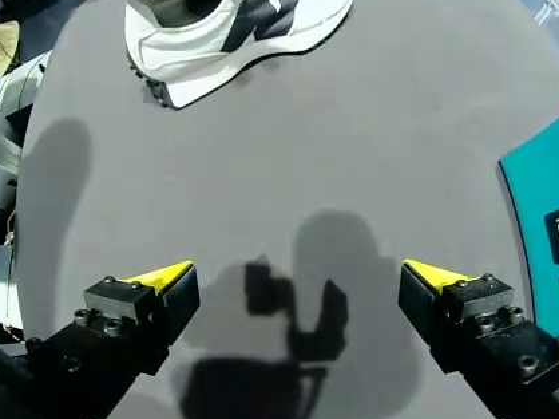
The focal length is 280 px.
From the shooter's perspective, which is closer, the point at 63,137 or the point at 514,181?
the point at 514,181

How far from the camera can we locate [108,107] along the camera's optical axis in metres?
0.281

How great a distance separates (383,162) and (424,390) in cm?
23.6

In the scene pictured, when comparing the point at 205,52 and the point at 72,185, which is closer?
the point at 205,52

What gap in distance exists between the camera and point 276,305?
235mm

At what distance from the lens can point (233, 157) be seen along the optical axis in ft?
0.867

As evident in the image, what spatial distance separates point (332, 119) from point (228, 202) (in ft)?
0.429

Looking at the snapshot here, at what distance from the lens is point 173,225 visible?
251 millimetres

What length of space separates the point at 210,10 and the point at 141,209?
0.206 m

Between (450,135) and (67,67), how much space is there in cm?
53.1

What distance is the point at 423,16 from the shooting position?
0.304 meters

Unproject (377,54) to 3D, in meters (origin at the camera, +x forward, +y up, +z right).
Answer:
(0.288, 0.183, 0.117)

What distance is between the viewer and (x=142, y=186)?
0.853ft

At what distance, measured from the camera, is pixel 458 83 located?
27.8 cm

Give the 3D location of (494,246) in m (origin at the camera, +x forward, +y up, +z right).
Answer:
(0.236, -0.050, 0.223)

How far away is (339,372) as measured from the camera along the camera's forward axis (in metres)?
0.220

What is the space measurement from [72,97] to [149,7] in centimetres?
18.2

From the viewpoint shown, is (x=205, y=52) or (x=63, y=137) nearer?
(x=205, y=52)

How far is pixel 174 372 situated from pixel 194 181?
0.186 meters

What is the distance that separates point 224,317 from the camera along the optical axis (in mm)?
234

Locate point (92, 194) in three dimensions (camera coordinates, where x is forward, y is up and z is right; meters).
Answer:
(0.259, 0.008, -0.202)
